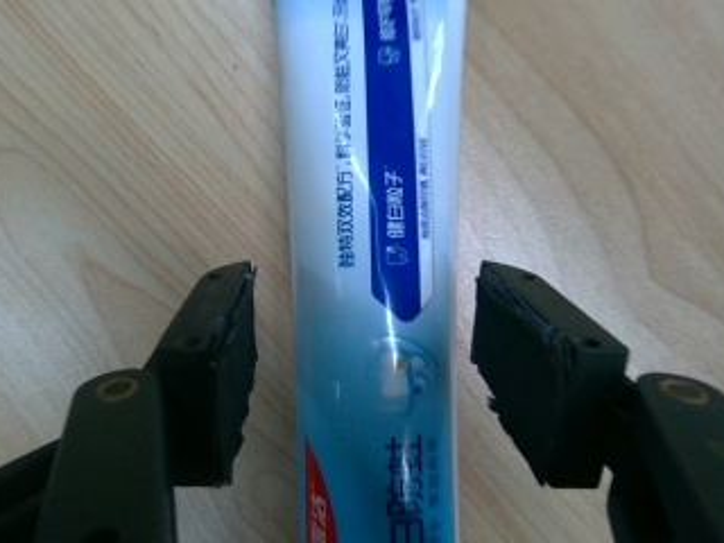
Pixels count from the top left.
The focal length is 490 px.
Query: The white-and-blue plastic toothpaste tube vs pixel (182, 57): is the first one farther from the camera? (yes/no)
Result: No.
